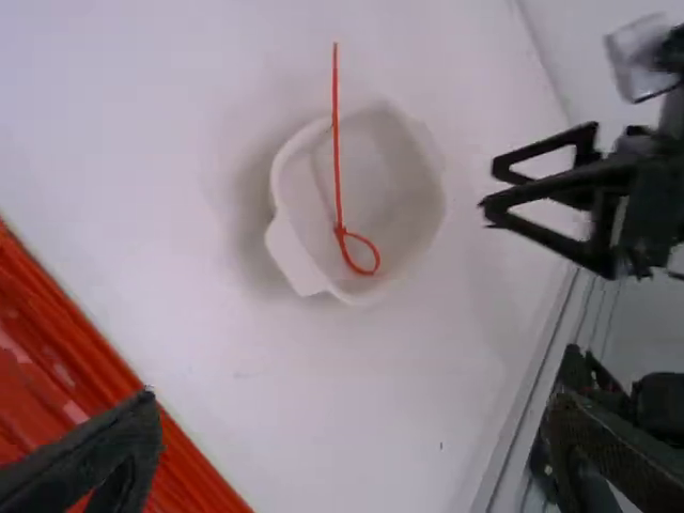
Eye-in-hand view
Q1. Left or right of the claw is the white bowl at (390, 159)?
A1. Right

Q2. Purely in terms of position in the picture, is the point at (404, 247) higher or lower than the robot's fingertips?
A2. Higher

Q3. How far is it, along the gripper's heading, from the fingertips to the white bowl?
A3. 14.1 inches

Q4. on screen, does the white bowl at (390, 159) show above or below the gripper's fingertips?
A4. Above

